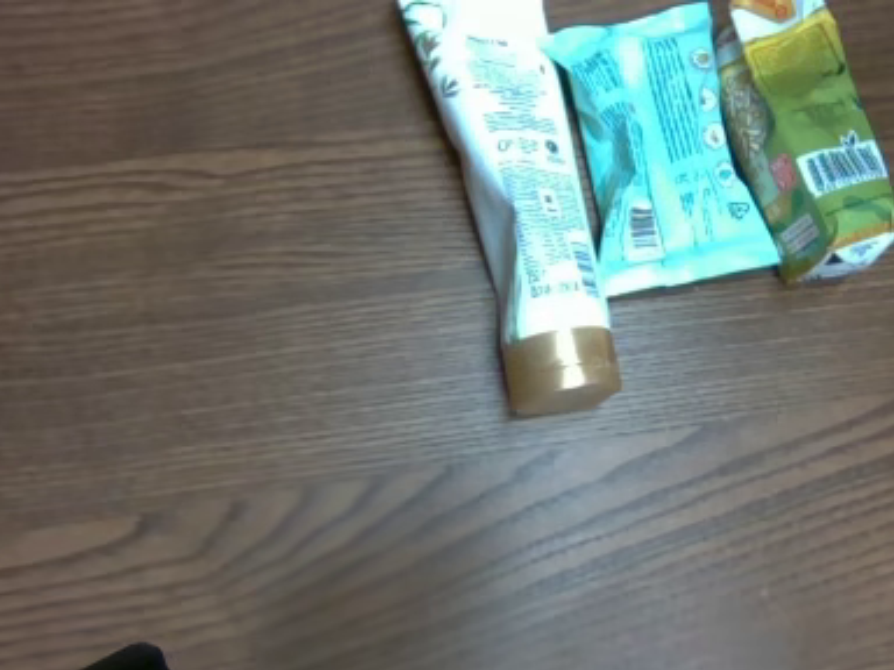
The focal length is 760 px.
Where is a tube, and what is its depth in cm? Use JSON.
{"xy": [490, 70], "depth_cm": 33.3}
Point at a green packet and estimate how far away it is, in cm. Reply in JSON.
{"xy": [804, 143], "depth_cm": 32.1}
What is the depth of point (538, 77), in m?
0.344
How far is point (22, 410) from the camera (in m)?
0.327
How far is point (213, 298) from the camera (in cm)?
34.1
